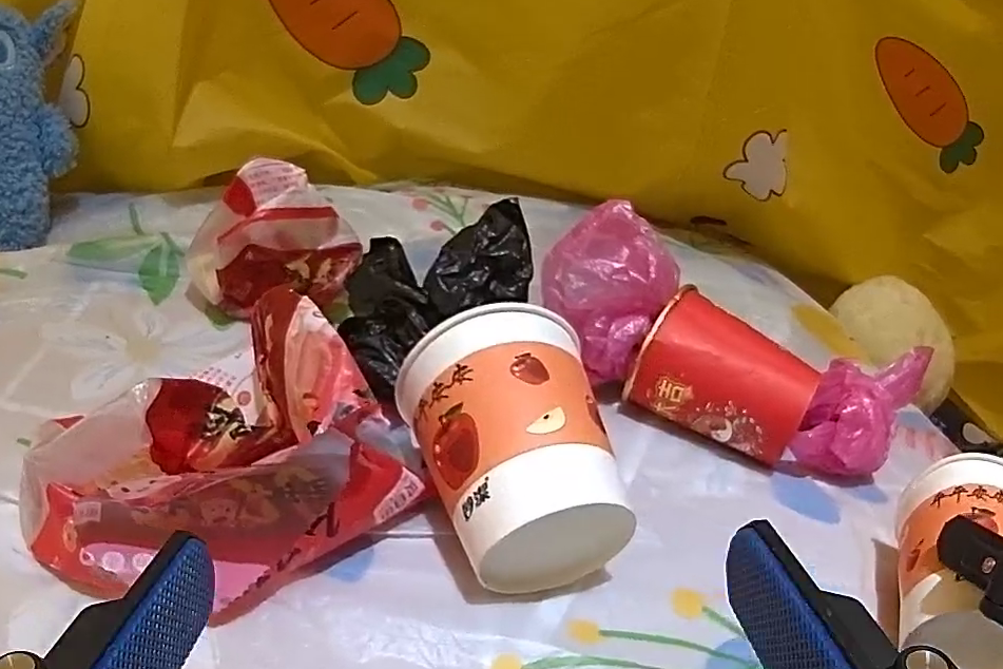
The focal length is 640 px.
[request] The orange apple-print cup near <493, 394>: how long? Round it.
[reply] It comes to about 10 centimeters.
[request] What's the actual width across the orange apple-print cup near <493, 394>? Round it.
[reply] About 6 centimeters.
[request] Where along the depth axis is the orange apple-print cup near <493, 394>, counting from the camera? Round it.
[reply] Roughly 20 centimeters.
